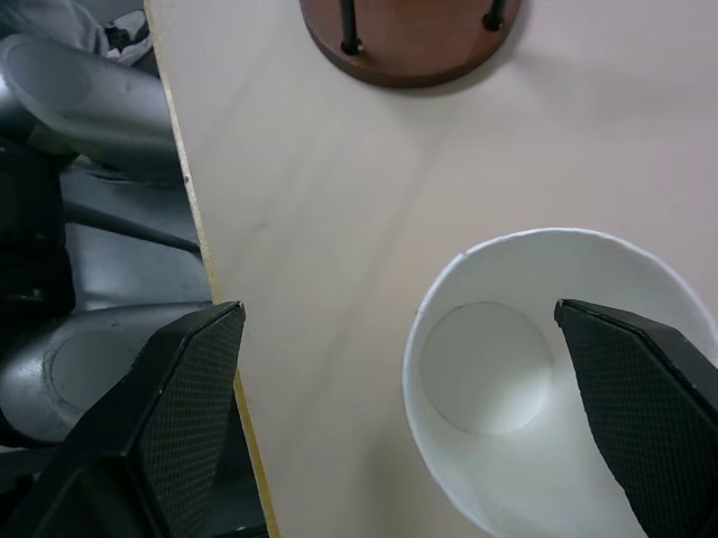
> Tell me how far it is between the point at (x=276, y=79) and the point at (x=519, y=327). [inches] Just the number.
6.1
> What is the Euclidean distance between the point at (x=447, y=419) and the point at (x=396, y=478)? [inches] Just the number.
1.2
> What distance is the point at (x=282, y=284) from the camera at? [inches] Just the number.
7.5
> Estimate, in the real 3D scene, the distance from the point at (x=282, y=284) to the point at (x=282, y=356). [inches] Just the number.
1.2
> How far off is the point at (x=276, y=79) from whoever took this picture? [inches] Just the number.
8.2
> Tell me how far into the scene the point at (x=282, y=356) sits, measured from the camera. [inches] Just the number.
7.3
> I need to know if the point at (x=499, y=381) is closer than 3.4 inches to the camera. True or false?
False.
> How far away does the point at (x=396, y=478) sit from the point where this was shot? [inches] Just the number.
6.8
